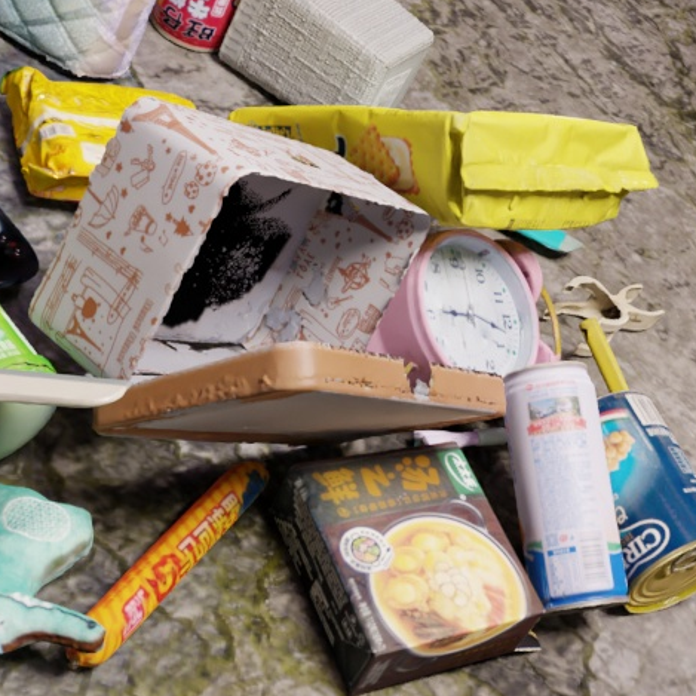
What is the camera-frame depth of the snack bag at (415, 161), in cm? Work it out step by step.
Edge pixels: (227, 118), (637, 131)
True span across the line of sight ≈ 25.3 cm
Span in pixels = √((637 − 227)² + (131 − 118)²) = 410 px
Focal length ≈ 1360 px
Depth = focal length × true span / span in pixels = 1360 × 25.3 / 410 = 83.9 cm
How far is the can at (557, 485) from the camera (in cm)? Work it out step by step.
Edge pixels: (543, 365), (582, 609)
True span across the line of sight ≈ 13.7 cm
Span in pixels = √((582 − 543)² + (609 − 365)²) = 247 px
Depth = focal length × true span / span in pixels = 1360 × 13.7 / 247 = 75.4 cm
